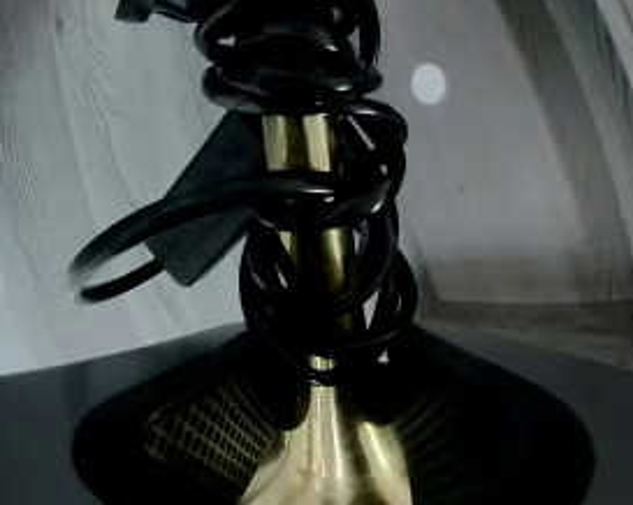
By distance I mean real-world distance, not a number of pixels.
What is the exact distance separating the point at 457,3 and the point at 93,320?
511mm

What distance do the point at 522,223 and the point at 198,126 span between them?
0.394 m

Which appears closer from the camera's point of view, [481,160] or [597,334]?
[597,334]

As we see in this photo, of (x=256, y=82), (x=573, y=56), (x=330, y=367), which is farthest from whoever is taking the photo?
(x=573, y=56)

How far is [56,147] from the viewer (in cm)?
29.6

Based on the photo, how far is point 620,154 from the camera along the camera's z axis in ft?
0.842

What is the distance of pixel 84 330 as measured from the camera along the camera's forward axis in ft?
1.084

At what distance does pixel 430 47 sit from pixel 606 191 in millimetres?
262

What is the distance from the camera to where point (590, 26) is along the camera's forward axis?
0.215 metres

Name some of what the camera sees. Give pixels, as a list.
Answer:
- black cord [300, 84]

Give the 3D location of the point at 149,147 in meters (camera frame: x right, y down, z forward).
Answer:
(-0.175, -0.100, 0.338)

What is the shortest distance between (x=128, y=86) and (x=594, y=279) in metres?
0.553

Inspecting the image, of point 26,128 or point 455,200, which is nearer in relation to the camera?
point 26,128

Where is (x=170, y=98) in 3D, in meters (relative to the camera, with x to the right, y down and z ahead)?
(-0.162, -0.157, 0.341)

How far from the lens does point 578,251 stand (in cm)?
34.2

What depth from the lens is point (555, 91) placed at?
0.277 m

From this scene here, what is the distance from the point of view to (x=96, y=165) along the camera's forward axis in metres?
0.316

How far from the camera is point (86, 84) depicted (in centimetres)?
29.8
